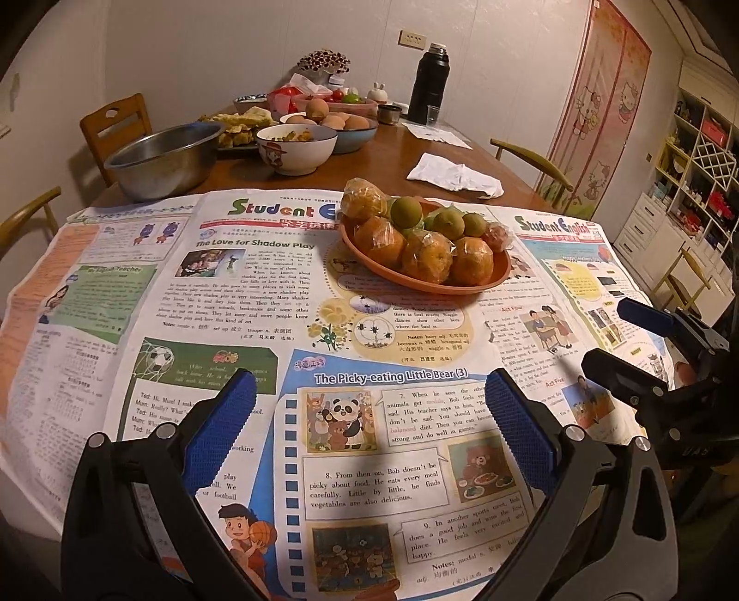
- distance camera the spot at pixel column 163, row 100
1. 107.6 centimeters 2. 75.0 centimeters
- 2
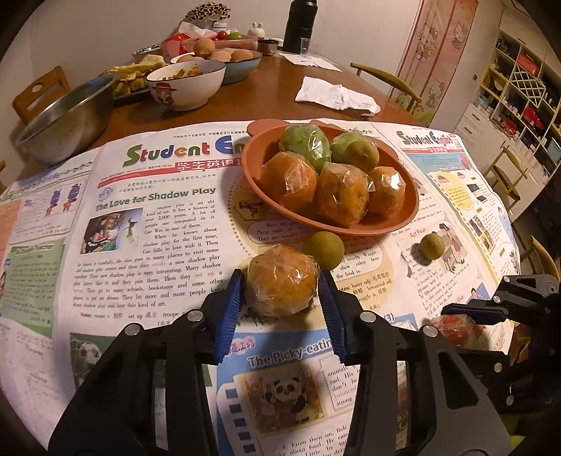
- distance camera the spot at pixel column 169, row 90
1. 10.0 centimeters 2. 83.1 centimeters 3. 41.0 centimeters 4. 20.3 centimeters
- 4
